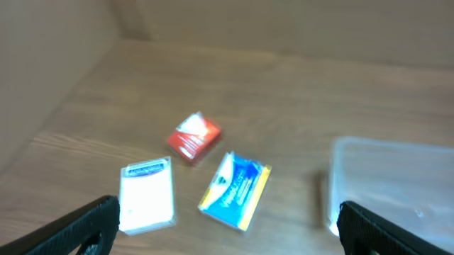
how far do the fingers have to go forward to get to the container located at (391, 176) around 26.3 cm
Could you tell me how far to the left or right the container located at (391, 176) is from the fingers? 29.7 cm to the right
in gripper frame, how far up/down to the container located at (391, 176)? 18.8 cm down
